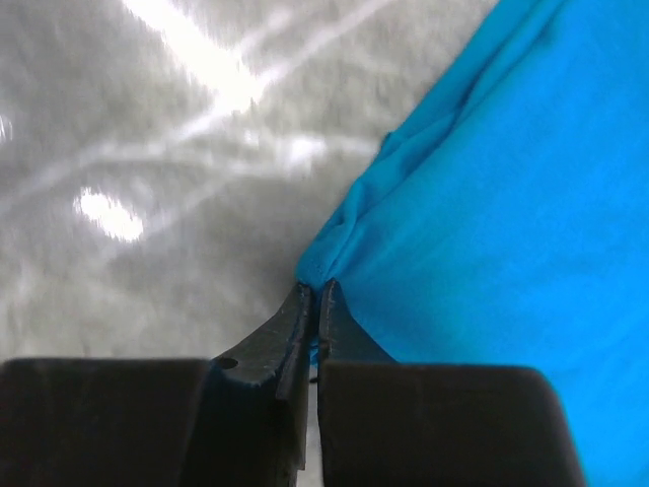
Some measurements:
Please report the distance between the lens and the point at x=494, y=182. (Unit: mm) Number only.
152
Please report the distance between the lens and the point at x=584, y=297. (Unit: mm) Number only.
170
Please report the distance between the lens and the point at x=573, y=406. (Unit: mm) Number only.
183
